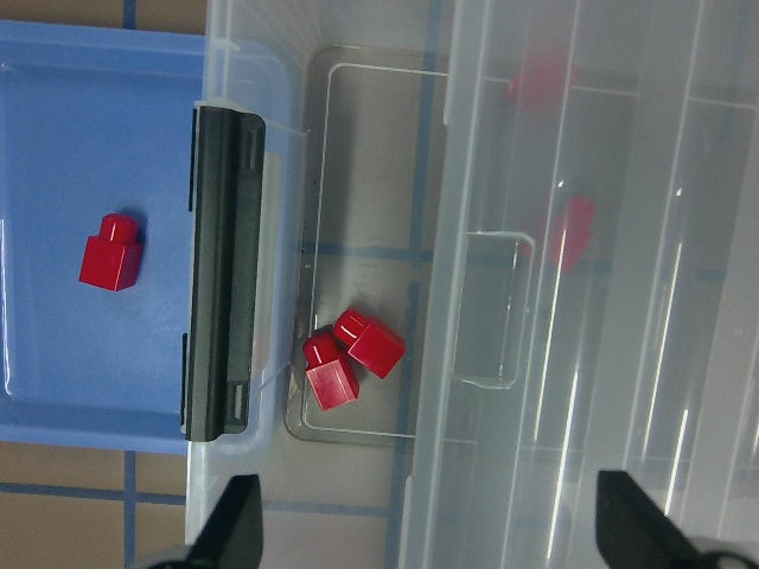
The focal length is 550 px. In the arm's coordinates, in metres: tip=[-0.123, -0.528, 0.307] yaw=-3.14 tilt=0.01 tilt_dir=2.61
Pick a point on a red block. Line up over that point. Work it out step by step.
Red block: pixel (375, 346)
Going straight down, the gripper lands at: (395, 311)
Gap right in the picture: about -0.017 m
Gap up in the picture: about -0.022 m
Picture right, in the arm's axes = (cos(yaw), sin(yaw)) = (cos(-3.14), sin(-3.14)) = (-1.000, -0.002)
Picture up, in the arm's axes = (-sin(yaw), cos(yaw)) = (0.002, -1.000)
Move = gap right * picture right + gap up * picture up = -0.017 * (-1.000, -0.002) + (-0.022) * (0.002, -1.000) = (0.017, 0.022) m
New position = tip + move = (-0.123, -0.528) + (0.017, 0.022) = (-0.106, -0.506) m
Length of the move = sqrt(0.017^2 + 0.022^2) = 0.028 m
Lined up before the move (within 0.02 m)? 0.028 >= 0.02, so no
